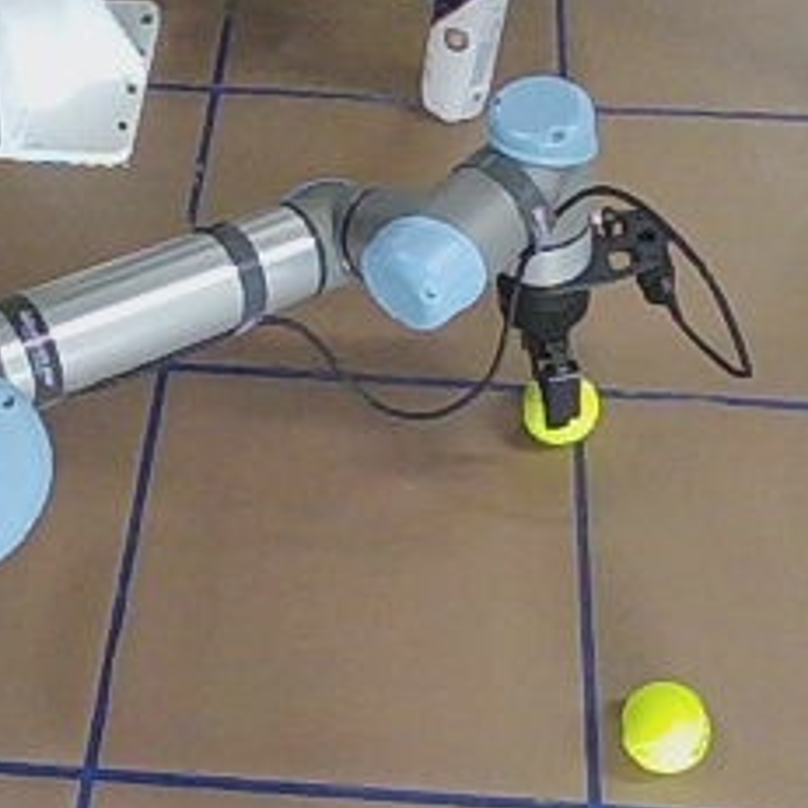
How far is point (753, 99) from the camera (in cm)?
147.9
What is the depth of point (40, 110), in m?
1.422
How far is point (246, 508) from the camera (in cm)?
115.8
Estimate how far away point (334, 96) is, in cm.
148.1
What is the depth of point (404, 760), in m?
1.030
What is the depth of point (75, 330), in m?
0.848
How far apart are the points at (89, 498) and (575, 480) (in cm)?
44.3
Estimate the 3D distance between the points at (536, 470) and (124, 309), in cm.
47.5
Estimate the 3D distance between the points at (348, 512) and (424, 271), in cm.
35.1
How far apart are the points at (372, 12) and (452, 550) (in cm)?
74.2
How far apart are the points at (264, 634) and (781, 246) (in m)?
0.690
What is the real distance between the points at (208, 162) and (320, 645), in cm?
58.9
